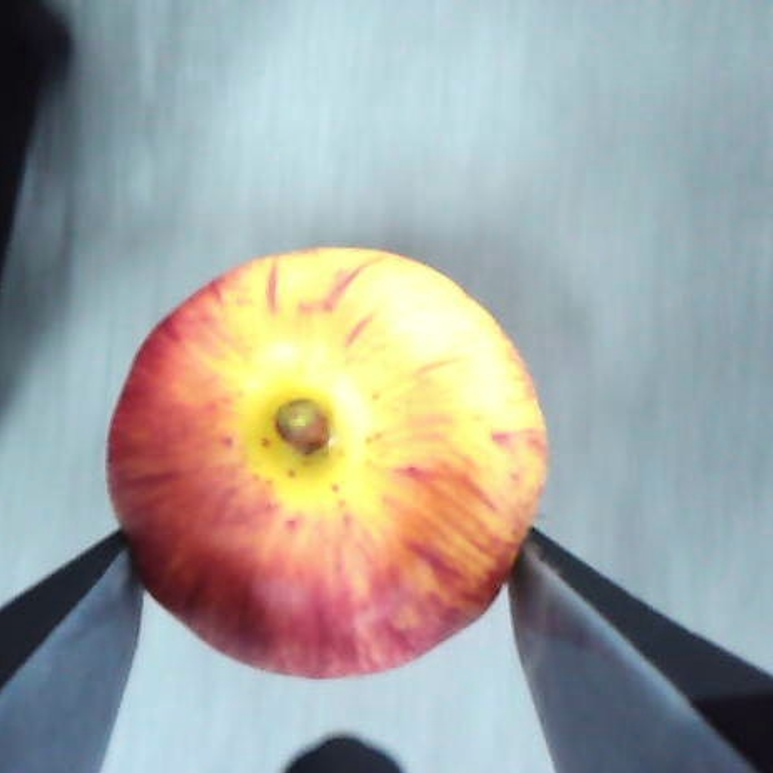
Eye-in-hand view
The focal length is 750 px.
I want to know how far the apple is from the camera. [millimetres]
103 millimetres
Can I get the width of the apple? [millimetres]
62 millimetres
